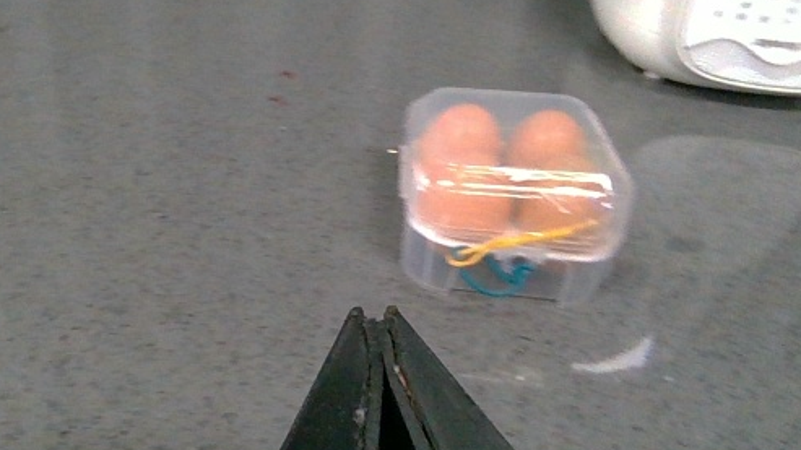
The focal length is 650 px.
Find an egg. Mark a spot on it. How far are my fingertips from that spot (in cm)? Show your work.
Where the fingertips would meet: at (362, 332), depth: about 10.2 cm
Egg: at (551, 132), depth: about 32.2 cm
Ahead = object depth - fingertip depth = 32.2 - 10.2 = 22.0 cm
Right of the fingertips: about 11.4 cm
Down from the fingertips: about -5.3 cm
Straight-line distance = sqrt(ahead^2 + right^2 + down^2) = sqrt(22.0^2 + 11.4^2 + (-5.3)^2) = 25.3 cm
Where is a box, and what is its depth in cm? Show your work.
Pixel: (514, 186)
Edges: (401, 188), (631, 203)
Size in pixels = sqrt((631 - 401)^2 + (203 - 188)^2) = 230 px
Physical size: about 10.0 cm
Depth = focal length * physical size / size in pixels = 650 * 10.0 / 230 = 28.3 cm
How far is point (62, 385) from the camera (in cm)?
25.1
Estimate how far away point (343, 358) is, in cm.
8.5
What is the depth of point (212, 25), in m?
0.584
